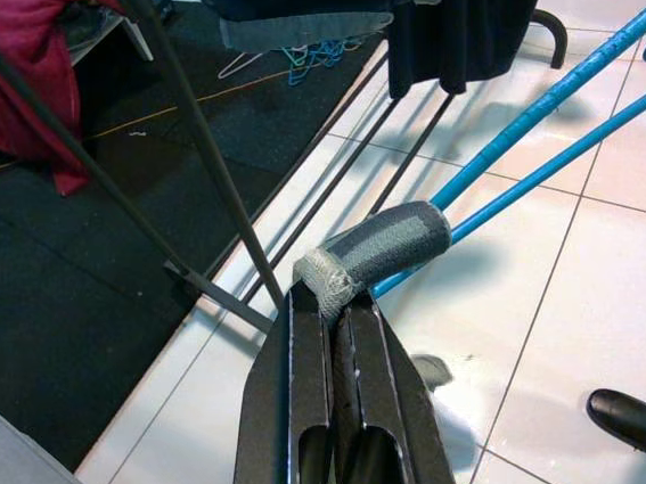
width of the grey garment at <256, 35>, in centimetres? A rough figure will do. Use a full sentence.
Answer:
Side to side, the width of the grey garment at <256, 35> is about 3 centimetres.
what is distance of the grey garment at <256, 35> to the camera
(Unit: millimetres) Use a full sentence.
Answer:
The estimated depth of the grey garment at <256, 35> from the camera is 532 millimetres.
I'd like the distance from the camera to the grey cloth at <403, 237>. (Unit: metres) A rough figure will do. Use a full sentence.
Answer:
Along the camera's viewing axis, the grey cloth at <403, 237> is 0.09 metres out.
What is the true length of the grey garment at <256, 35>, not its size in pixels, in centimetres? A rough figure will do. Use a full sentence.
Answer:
Taking its longest dimension, the grey garment at <256, 35> measures about 20 centimetres.
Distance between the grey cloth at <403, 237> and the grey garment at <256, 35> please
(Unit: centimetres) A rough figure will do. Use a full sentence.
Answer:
Taking depth into account, the grey cloth at <403, 237> and the grey garment at <256, 35> are 50 centimetres apart.
